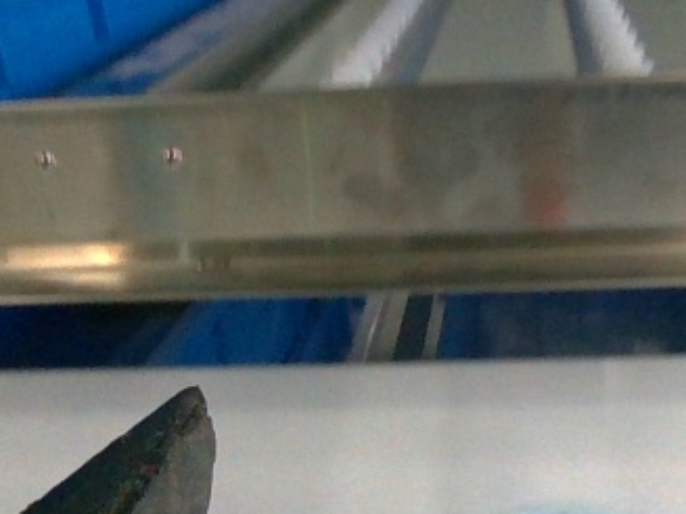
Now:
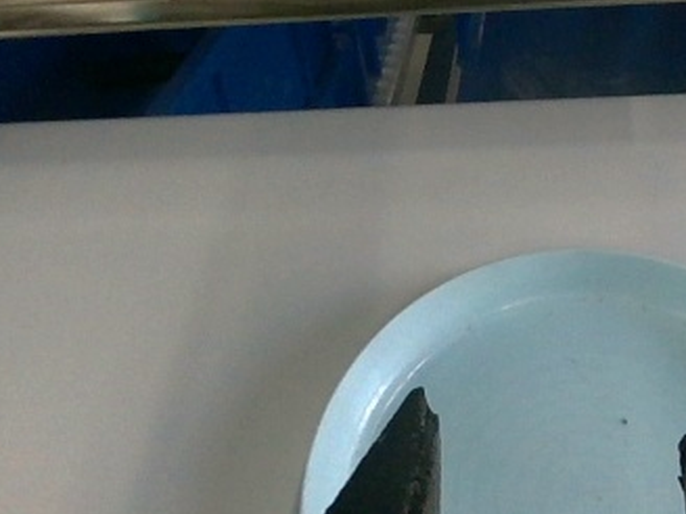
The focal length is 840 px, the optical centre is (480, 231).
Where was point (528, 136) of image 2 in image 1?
[509, 395]
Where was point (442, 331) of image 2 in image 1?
out of view
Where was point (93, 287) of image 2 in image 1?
out of view
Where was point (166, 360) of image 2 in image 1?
out of view
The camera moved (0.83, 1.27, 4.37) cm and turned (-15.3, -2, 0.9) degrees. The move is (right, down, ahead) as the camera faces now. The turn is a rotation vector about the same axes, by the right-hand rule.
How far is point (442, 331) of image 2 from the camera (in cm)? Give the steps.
Same point in image 1: out of view, so can't triangulate
Depth by eye ≈ 32.3 cm
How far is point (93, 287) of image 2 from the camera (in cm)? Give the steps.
Same point in image 1: out of view, so can't triangulate
Depth by eye ≈ 37.1 cm
